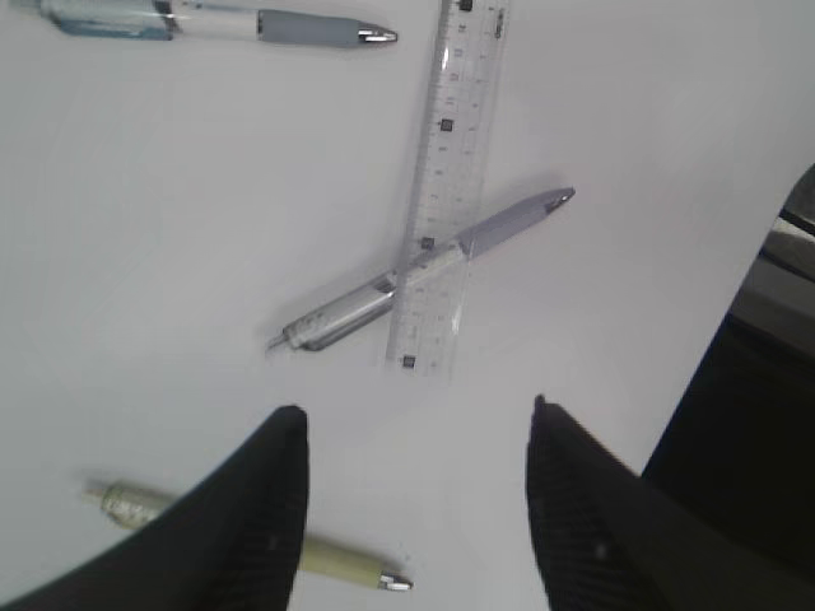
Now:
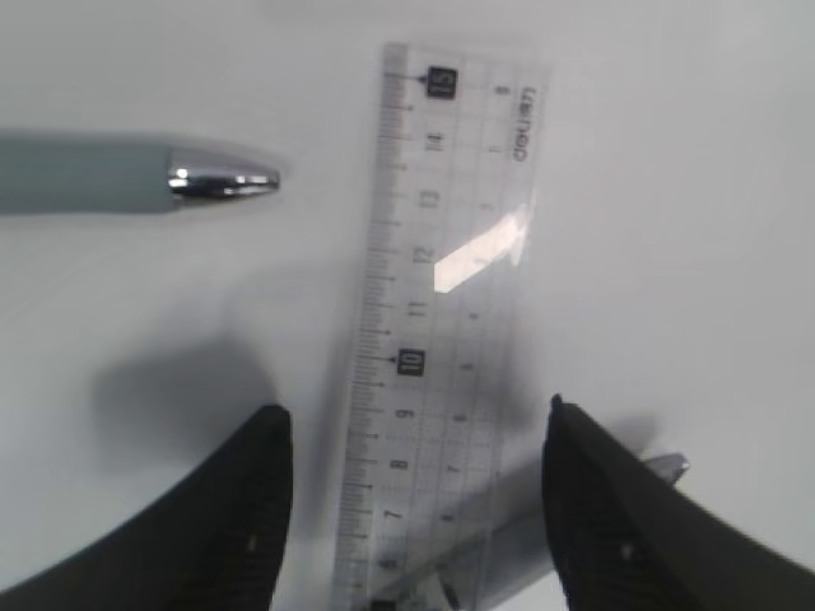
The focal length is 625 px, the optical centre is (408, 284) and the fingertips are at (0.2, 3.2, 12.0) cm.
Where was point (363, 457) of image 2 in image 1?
[423, 167]
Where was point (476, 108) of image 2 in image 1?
[480, 15]
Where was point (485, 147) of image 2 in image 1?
[483, 31]
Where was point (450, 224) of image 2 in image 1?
[467, 64]
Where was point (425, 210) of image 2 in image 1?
[456, 57]
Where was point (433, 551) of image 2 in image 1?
[453, 214]
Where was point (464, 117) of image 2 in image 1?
[474, 19]
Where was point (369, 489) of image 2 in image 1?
[425, 183]
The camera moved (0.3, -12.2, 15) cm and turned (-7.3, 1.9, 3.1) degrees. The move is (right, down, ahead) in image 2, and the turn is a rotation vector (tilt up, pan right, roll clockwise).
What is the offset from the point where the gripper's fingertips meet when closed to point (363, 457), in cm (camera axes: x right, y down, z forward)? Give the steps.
Same point in image 1: (423, 167)
Lens distortion: small
With the camera's turn undone = (423, 167) rotated by (7.3, -1.9, -3.1) degrees = (394, 82)
Parallax in y = 82 - 457 = -375 px
Pixels from centre = 82 - 284 = -202 px
Depth = (focal length * move down - pixels from centre * move ahead) / parallax = (625 * (-12.2) - (-202) * 15) / (-375) = (-7625 - (-3030)) / (-375) = -4595 / (-375) = 12.3 cm
Right of the camera = (x - centre x) * depth / focal length = (363 - 408) * 12.3 / 625 = -0.9 cm
Down from the camera = (y - centre y) * depth / focal length = (457 - 284) * 12.3 / 625 = 3.4 cm
From the fingertips = (right, down, depth) - fingertips = (-0.9, 3.4, 12.3) - (0.2, 3.2, 12.0) = (-1.1, 0.2, 0.3) cm
Between the fingers? yes
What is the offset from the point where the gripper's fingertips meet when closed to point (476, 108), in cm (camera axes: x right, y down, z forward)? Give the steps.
Same point in image 1: (480, 15)
Lens distortion: small
With the camera's turn undone = (480, 15) rotated by (7.3, -1.9, -3.1) degrees = (445, -88)
Parallax in y = -88 - 108 = -196 px
Pixels from centre = -88 - 284 = -372 px
Depth = (focal length * move down - pixels from centre * move ahead) / parallax = (625 * (-12.2) - (-372) * 15) / (-196) = (-7625 - (-5580)) / (-196) = -2045 / (-196) = 10.4 cm
Right of the camera = (x - centre x) * depth / focal length = (476 - 408) * 10.4 / 625 = 1.1 cm
Down from the camera = (y - centre y) * depth / focal length = (108 - 284) * 10.4 / 625 = -2.9 cm
From the fingertips = (right, down, depth) - fingertips = (1.1, -2.9, 10.4) - (0.2, 3.2, 12.0) = (0.9, -6.1, -1.6) cm
Between the fingers? no
